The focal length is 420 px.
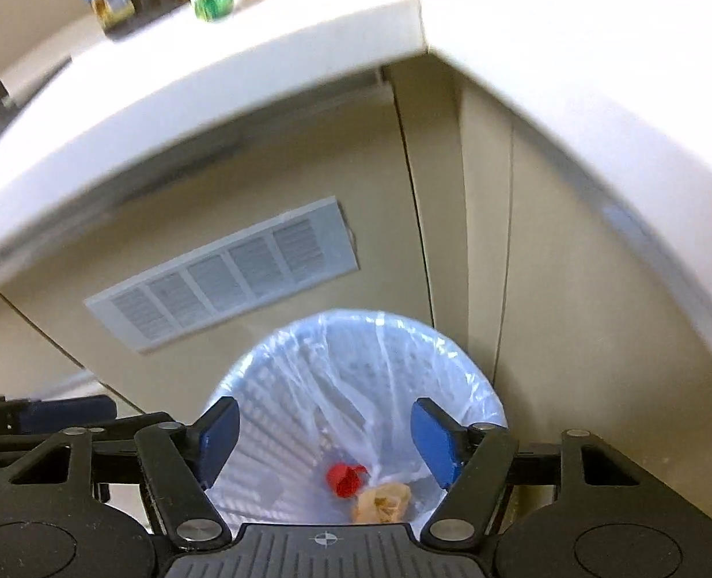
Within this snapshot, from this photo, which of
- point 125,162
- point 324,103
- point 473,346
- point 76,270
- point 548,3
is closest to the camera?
point 548,3

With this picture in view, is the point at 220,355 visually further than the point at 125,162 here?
Yes

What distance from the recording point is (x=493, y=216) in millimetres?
310

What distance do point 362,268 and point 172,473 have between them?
319mm

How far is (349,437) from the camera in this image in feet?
1.501

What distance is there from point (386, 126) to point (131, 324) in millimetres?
272

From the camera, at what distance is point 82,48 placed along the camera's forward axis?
0.548 meters

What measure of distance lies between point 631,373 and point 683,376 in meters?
0.044

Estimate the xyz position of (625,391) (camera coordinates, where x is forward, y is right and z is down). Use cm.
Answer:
(18.8, 14.2, 5.2)

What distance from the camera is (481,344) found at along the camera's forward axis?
1.515 ft

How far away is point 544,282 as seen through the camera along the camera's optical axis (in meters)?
0.259

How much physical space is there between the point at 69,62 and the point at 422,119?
1.906ft

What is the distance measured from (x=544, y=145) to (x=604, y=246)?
60 mm

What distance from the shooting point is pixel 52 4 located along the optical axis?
1.633ft

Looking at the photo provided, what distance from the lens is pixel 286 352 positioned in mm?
379

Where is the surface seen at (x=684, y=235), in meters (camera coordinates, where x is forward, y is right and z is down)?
(0.099, 0.098, -0.017)

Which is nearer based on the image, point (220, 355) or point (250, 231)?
point (250, 231)

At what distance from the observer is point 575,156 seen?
5.68 inches

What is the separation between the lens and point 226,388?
35.8 cm

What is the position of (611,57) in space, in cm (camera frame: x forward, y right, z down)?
(11.9, 9.4, -8.4)

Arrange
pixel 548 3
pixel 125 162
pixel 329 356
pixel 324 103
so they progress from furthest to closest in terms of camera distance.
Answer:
pixel 329 356
pixel 324 103
pixel 125 162
pixel 548 3

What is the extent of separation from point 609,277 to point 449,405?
20.5 centimetres
